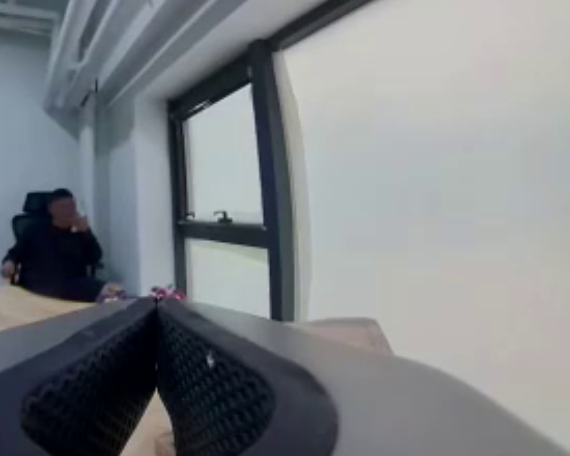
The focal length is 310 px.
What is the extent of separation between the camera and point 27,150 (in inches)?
76.87

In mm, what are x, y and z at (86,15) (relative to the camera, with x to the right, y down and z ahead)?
(-844, -962, 999)

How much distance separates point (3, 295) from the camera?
841 mm

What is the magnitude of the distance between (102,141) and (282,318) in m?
1.94

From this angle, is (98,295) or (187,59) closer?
(187,59)

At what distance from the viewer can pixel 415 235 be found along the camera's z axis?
3.507 feet

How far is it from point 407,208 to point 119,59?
1.76m

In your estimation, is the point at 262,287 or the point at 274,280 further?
the point at 262,287

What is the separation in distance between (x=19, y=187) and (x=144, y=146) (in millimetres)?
1287

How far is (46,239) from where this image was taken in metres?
1.68

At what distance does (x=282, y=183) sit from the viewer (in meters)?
1.34

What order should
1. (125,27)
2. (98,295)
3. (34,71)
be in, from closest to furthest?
1. (125,27)
2. (98,295)
3. (34,71)

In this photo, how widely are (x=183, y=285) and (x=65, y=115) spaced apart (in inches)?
72.73

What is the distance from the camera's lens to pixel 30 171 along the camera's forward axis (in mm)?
1987

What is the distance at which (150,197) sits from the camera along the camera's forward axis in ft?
6.06

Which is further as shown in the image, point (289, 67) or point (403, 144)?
point (289, 67)

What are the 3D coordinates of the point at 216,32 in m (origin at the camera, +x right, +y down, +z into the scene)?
(-0.235, -0.806, 1.127)

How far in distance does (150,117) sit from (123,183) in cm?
52.0

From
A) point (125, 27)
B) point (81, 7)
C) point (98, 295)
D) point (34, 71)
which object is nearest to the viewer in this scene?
point (81, 7)

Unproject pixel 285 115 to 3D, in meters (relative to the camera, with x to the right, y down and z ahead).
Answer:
(0.018, -0.478, 1.335)

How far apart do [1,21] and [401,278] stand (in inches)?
125.15

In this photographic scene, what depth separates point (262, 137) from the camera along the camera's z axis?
52.99 inches

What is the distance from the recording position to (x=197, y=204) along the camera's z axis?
1926 mm
